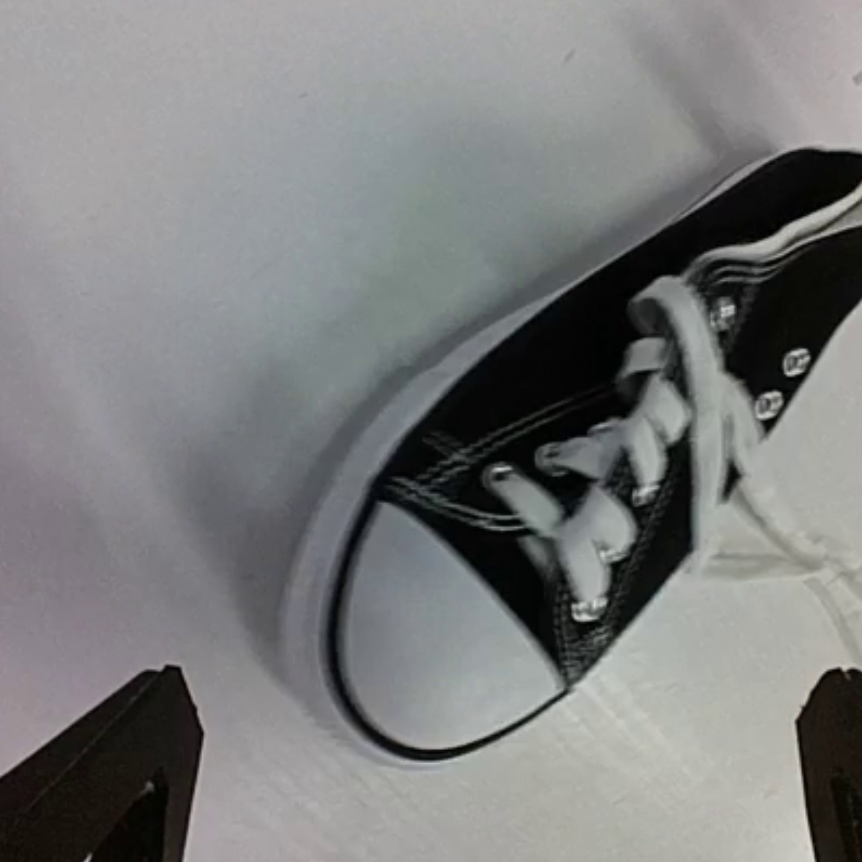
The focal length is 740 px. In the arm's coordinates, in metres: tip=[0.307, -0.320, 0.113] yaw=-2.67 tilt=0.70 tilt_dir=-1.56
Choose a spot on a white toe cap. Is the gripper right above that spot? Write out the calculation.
White toe cap: at (442, 670)
Spot straight below the gripper: (374, 595)
Gap right in the image: about 0.020 m
Gap up in the image: about -0.023 m
Image right, in the arm's axes = (cos(yaw), sin(yaw)) = (cos(-2.67), sin(-2.67)) = (-0.891, -0.454)
Image up, in the arm's axes = (-sin(yaw), cos(yaw)) = (0.454, -0.891)
Move = gap right * image right + gap up * image up = 0.020 * (-0.891, -0.454) + (-0.023) * (0.454, -0.891) = (-0.028, 0.011) m
New position = tip + move = (0.307, -0.320) + (-0.028, 0.011) = (0.279, -0.309) m
Distance to move = sqrt((-0.028)^2 + 0.011^2) = 0.030 m
Lined up (within 0.02 m)? 0.030 >= 0.02, so no
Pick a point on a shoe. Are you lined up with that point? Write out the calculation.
Shoe: at (514, 507)
Spot straight below the gripper: (374, 595)
Gap right in the image: about 0.030 m
Gap up in the image: about 0.026 m
Image right, in the arm's axes = (cos(yaw), sin(yaw)) = (cos(-2.67), sin(-2.67)) = (-0.891, -0.454)
Image up, in the arm's axes = (-sin(yaw), cos(yaw)) = (0.454, -0.891)
Move = gap right * image right + gap up * image up = 0.030 * (-0.891, -0.454) + 0.026 * (0.454, -0.891) = (-0.015, -0.037) m
New position = tip + move = (0.307, -0.320) + (-0.015, -0.037) = (0.292, -0.357) m
Distance to move = sqrt((-0.015)^2 + (-0.037)^2) = 0.040 m
Lined up (within 0.02 m)? 0.040 >= 0.02, so no
